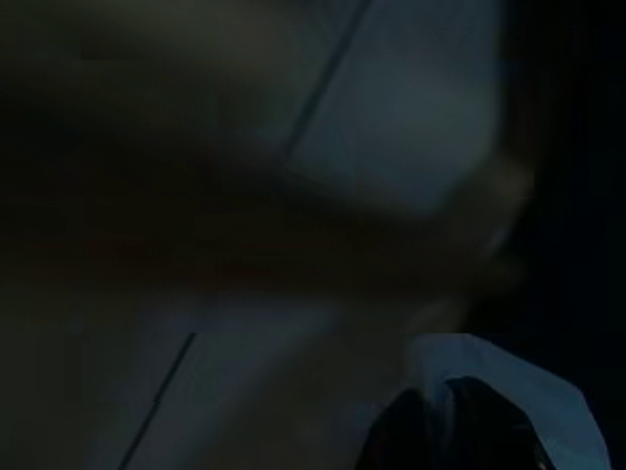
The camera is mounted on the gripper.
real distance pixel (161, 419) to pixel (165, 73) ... 31cm
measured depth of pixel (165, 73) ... 81cm
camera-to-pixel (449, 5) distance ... 71cm
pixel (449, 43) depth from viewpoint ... 70cm
